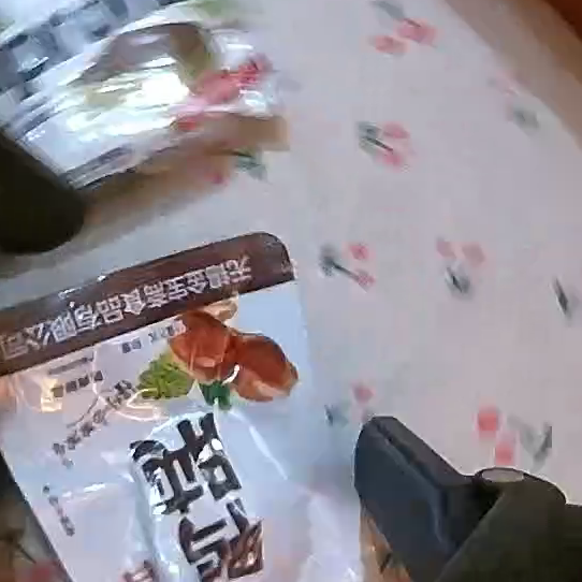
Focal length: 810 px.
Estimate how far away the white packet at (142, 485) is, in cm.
15.6
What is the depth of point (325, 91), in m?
0.17
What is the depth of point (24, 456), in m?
0.14
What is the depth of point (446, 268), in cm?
16.2
